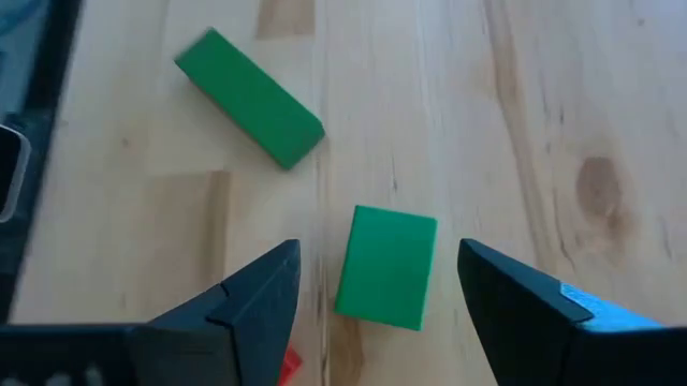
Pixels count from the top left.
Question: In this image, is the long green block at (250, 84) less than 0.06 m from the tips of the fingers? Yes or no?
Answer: No

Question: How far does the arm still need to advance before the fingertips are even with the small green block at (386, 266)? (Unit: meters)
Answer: 0.008 m

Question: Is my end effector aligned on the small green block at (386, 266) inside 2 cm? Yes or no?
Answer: Yes

